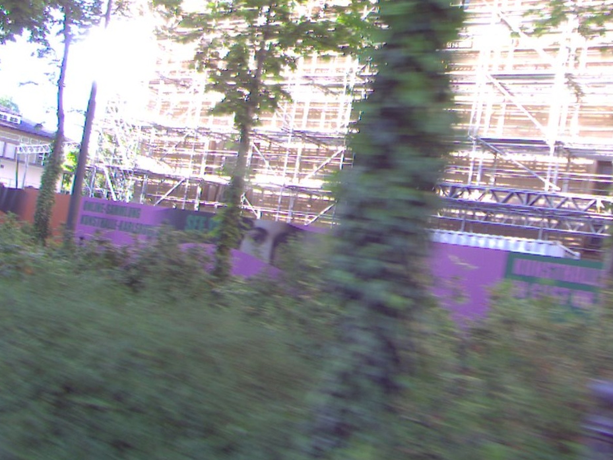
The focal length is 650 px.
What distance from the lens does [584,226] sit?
20308 millimetres

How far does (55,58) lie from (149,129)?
52.3ft

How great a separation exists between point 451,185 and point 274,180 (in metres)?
25.8

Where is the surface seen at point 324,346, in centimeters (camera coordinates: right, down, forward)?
(16, 100, 577)

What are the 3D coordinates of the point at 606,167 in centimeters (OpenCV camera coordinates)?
(994, -203, 2064)

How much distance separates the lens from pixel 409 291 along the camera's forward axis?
8.94 ft

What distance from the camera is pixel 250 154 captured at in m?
11.8

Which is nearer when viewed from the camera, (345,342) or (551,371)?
(551,371)

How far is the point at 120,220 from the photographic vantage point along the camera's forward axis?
15.4 metres

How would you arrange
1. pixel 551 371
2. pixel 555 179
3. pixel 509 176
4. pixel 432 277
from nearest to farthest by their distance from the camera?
1. pixel 432 277
2. pixel 551 371
3. pixel 555 179
4. pixel 509 176

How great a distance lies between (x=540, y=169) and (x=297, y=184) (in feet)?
28.6

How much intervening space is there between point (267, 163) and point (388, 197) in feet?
74.2

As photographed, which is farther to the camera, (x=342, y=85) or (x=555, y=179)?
(x=555, y=179)

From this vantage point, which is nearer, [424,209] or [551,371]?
[424,209]

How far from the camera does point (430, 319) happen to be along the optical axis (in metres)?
2.75

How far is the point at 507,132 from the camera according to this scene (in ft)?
73.2

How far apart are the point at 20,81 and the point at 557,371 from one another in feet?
44.2

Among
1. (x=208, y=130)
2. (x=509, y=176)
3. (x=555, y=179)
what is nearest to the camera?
(x=555, y=179)

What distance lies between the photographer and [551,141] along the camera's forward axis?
1890 centimetres

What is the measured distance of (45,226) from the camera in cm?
1531

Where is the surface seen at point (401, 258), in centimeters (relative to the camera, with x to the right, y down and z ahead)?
(41, 12, 274)

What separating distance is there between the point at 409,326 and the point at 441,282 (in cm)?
25

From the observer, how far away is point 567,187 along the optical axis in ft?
67.1
